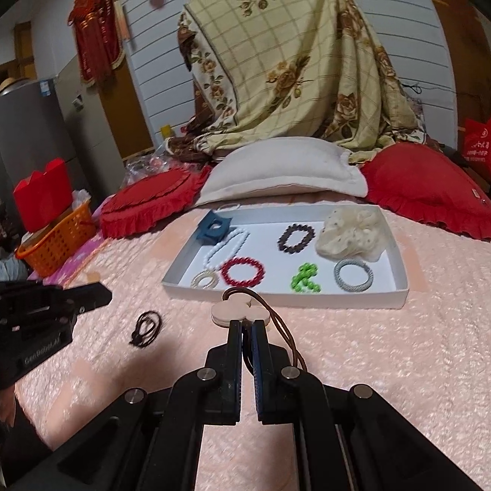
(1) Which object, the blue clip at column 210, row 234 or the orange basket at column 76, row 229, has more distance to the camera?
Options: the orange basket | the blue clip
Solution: the orange basket
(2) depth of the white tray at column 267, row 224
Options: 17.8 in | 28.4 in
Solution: 17.8 in
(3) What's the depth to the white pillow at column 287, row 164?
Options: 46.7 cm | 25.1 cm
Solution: 46.7 cm
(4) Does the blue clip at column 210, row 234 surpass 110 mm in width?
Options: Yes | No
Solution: No
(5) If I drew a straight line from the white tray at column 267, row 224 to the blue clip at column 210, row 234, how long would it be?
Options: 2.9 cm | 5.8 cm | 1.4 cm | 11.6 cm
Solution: 11.6 cm
